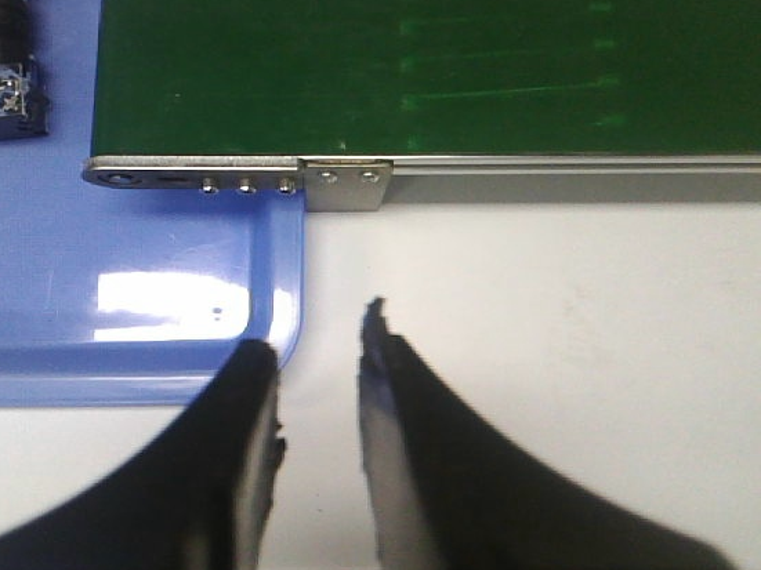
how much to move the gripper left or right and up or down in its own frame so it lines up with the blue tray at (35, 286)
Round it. Left by 12 centimetres, then down by 6 centimetres.
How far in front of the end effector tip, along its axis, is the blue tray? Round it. About 18 centimetres.
